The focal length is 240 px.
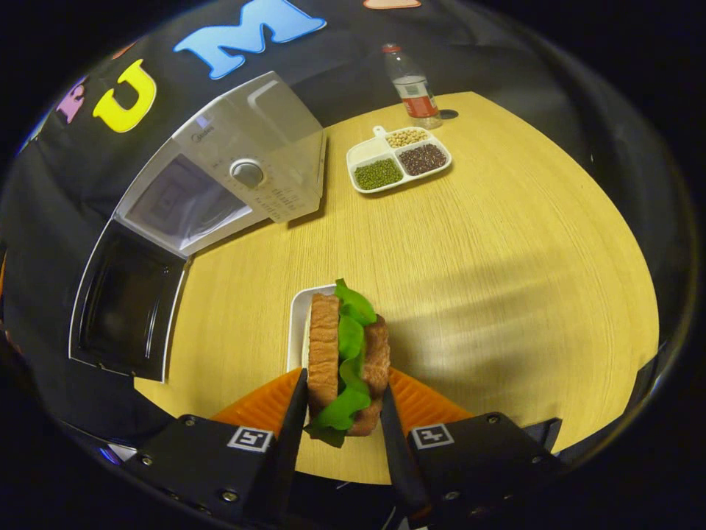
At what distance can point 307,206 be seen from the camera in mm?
329

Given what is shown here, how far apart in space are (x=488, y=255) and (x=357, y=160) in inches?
10.57

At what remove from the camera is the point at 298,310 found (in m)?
0.249

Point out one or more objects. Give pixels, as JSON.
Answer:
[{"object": "microwave", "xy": [226, 188]}]

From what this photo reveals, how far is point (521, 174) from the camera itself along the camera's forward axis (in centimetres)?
23.4

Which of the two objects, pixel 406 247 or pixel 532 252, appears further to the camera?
pixel 406 247

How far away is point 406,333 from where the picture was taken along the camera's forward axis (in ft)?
0.714

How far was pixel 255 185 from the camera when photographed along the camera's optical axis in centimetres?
27.2

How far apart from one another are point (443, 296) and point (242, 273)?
0.321 metres

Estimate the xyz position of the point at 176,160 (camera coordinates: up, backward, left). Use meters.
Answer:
(0.172, -0.230, 0.245)

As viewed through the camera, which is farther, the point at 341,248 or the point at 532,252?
the point at 341,248

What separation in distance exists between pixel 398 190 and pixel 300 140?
0.594 feet

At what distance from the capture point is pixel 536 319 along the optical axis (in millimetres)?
165

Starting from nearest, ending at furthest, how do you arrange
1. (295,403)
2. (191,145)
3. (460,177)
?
(295,403) < (191,145) < (460,177)

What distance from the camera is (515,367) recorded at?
154 mm

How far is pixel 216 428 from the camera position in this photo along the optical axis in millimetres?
58

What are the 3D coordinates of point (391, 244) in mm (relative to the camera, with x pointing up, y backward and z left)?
(27, -274, -45)

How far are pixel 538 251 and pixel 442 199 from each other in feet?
0.458
